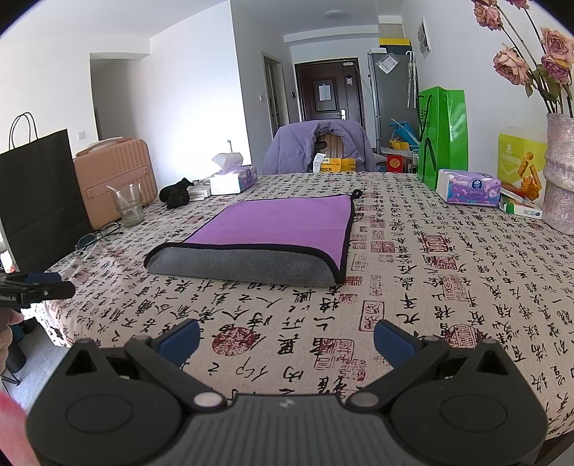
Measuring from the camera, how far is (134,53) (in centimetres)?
234.8

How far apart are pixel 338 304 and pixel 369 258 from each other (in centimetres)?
10.6

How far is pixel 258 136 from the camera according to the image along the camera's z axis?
3180 mm

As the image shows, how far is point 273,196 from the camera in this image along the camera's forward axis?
26.54 inches

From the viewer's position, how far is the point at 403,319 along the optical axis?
23.5 cm

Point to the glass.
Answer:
(128, 206)

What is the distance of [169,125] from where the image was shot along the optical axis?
305.5cm

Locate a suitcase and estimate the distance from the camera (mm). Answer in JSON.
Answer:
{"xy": [114, 179], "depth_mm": 662}

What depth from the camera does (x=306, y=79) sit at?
425.0 centimetres

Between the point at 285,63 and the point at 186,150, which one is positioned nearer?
the point at 186,150

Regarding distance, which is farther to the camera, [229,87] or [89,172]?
[229,87]

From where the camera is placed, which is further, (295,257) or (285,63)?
(285,63)

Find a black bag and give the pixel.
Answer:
(39, 193)

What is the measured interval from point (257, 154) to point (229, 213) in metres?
2.919

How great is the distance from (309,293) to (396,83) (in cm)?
328.4

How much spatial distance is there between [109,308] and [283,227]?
0.312 m

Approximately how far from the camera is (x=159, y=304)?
307mm

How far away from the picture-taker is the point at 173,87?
2739mm

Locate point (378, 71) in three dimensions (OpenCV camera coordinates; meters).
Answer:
(1.068, -2.213, 2.460)

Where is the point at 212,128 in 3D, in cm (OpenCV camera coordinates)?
(-94.2, -161.7, 293.6)
